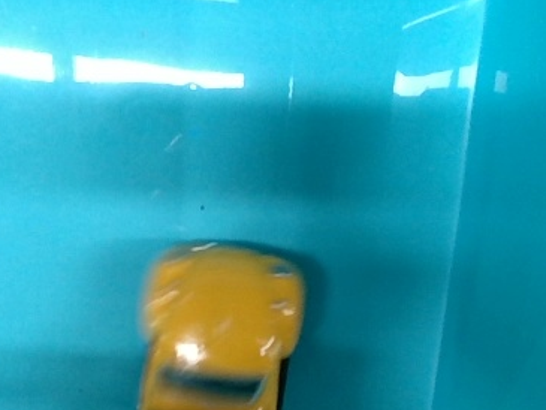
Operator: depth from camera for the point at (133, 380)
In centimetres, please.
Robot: 20.6 centimetres
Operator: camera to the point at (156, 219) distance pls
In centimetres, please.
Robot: 19.8 centimetres
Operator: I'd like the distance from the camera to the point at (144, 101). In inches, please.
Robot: 7.6 inches
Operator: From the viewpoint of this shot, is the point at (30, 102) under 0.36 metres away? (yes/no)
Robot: yes
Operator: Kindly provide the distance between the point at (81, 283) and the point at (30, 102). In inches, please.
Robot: 2.5 inches
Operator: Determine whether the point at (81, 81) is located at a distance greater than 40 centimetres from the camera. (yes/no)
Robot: no
